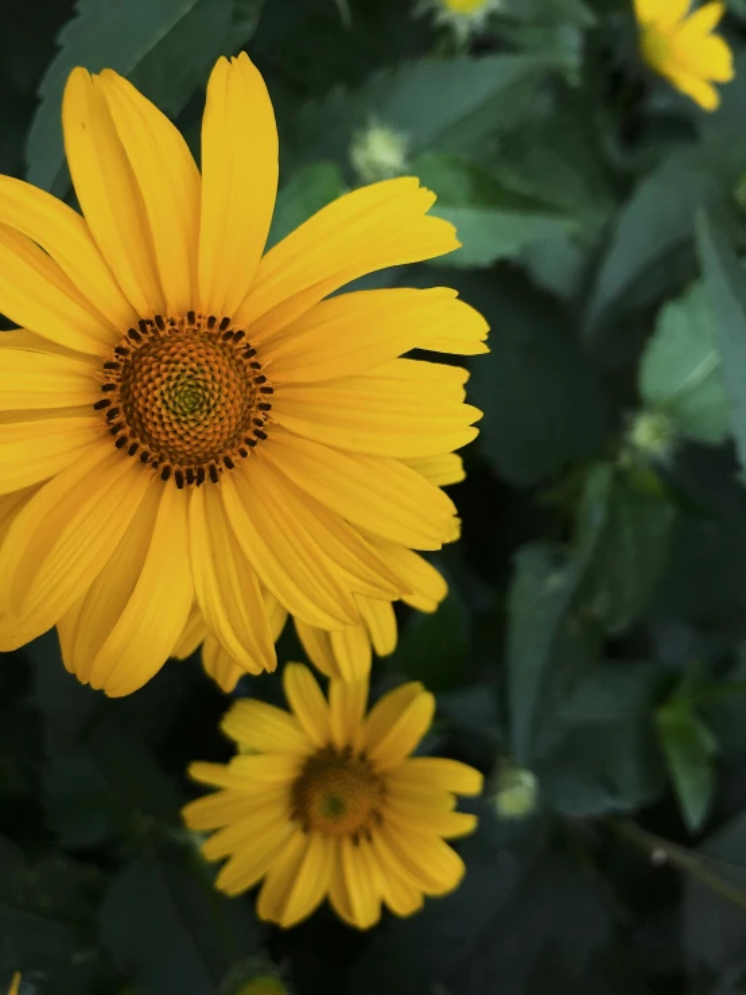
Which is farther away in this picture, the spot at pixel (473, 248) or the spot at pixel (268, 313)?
the spot at pixel (473, 248)

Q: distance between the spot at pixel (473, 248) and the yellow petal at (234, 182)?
about 50 millimetres

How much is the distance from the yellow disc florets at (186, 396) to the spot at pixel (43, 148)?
about 34 millimetres

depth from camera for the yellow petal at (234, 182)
about 165 millimetres

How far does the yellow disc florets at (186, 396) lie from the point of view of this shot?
about 180 millimetres

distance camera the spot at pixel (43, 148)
about 171 millimetres

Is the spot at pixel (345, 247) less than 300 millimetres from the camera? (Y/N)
Y

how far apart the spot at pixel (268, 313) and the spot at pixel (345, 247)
about 15 millimetres

